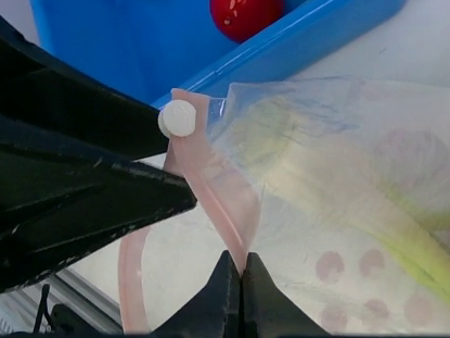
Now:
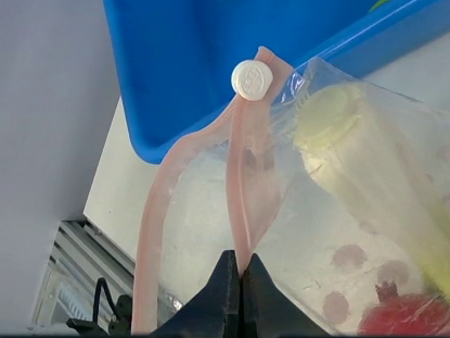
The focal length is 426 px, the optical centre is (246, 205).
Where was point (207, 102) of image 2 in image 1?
hidden
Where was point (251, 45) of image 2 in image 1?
[180, 50]
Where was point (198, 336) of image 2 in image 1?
on the gripper
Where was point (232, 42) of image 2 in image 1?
[162, 48]
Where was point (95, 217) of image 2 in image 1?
hidden
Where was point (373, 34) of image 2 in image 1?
[289, 35]
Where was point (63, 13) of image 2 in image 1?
out of view
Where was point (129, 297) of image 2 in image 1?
[64, 305]
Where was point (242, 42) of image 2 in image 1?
[171, 48]
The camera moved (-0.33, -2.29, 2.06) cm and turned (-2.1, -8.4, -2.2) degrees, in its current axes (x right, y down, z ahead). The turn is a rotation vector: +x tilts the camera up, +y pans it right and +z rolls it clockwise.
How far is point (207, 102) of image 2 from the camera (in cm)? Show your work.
In image 1: hidden, so can't triangulate
Depth by eye ≈ 53.0 cm
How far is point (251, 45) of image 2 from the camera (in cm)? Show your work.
In image 1: (180, 50)
Lens distortion: small
Without the rotation = (180, 50) rotated by (2.1, 8.4, 2.2) degrees = (249, 33)
Shift in y = 33 − 45 = -12 px
Pixels from centre = 33 − 205 = -172 px
Depth = (focal length × move down − pixels from centre × move ahead) / shift = (426 × (-2.29) − (-172) × 2.06) / (-12) = (-975.54 − (-354.32)) / (-12) = -621.22 / (-12) = 51.8 cm
